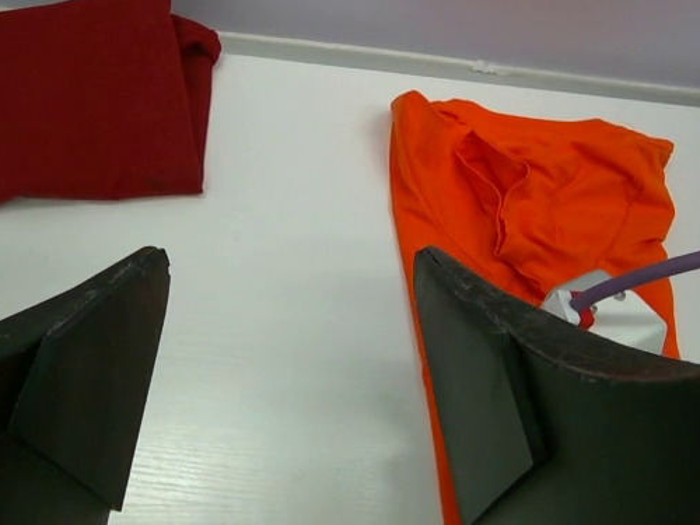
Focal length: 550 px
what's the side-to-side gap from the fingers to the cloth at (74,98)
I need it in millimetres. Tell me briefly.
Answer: 203 millimetres to the left.
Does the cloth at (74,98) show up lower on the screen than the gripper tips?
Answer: No.
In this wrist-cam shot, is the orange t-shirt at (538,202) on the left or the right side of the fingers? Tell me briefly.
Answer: Hmm, right.
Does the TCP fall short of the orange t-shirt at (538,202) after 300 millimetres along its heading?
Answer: No
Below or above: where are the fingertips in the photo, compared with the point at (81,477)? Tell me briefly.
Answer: The fingertips appear above the point at (81,477) in the photo.
